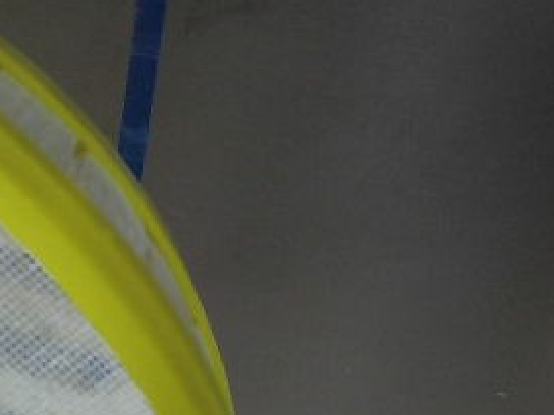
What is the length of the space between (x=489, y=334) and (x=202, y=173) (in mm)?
134

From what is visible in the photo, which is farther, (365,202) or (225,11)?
(365,202)

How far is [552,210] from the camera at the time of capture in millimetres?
372

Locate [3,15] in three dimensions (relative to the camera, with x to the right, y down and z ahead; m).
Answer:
(-0.096, -0.067, 0.328)

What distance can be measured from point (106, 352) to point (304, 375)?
0.804 feet

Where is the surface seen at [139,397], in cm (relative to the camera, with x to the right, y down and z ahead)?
(-2.2, 3.0, 14.6)

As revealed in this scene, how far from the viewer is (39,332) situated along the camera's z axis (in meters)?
0.144

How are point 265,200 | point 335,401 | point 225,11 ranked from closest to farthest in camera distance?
point 225,11 < point 265,200 < point 335,401

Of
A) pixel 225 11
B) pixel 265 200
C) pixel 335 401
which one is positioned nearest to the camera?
pixel 225 11

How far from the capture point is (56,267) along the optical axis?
115 mm

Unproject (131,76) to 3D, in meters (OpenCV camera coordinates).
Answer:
(-0.052, -0.047, 0.339)

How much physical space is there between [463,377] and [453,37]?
0.450 ft

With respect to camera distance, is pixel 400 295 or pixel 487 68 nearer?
pixel 487 68

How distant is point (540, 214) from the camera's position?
37.1cm

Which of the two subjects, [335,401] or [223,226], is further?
[335,401]

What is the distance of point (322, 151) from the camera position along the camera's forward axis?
355 mm

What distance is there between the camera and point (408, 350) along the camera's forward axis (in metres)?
0.383

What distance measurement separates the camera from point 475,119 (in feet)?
1.172

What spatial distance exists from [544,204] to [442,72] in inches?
2.62

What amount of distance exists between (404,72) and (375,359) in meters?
0.115

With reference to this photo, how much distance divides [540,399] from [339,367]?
8.6 centimetres

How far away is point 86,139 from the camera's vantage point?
143mm

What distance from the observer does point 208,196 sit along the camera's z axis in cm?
35.5
